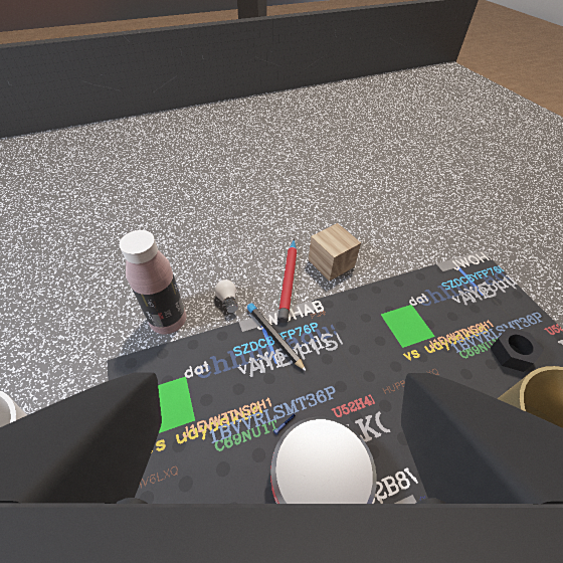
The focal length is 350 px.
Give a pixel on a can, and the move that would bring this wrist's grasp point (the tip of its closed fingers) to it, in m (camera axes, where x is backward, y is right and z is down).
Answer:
(323, 464), offset (-0.190, 0.034, 0.116)

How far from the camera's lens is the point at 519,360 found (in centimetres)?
36.7

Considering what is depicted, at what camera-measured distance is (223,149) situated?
0.651 m

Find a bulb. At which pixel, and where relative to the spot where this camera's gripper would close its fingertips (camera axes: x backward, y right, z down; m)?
(227,295), offset (-0.317, -0.062, -0.016)

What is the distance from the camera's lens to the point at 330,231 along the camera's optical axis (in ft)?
1.476

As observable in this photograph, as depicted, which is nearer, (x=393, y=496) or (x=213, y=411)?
(x=393, y=496)

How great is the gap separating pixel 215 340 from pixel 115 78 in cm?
57.4

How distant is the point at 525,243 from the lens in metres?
0.508

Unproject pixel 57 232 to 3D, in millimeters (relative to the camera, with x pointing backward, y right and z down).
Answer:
(-501, -316, -69)

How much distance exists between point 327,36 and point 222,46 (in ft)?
0.778

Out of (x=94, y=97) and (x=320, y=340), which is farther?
(x=94, y=97)

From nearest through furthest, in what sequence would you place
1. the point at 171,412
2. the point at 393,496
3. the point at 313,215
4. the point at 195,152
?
the point at 393,496 → the point at 171,412 → the point at 313,215 → the point at 195,152

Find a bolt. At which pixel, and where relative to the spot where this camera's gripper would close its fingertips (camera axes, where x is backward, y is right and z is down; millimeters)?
(284, 424), offset (-239, 2, 104)

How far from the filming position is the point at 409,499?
30.2cm

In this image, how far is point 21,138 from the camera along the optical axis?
66.0 cm

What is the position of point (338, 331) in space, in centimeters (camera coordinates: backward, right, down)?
(-40.6, 6.5, 5.7)

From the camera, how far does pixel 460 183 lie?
59.9 centimetres

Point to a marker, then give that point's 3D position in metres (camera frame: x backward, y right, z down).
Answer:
(288, 284), at (-0.433, 0.008, 0.003)

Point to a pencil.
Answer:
(275, 336)

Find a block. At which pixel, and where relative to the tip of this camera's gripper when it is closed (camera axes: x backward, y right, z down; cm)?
(333, 251), offset (-33.2, 6.2, -6.7)

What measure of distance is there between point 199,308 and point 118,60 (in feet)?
1.734

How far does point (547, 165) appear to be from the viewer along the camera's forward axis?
2.100 ft

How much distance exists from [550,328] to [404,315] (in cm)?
16.9
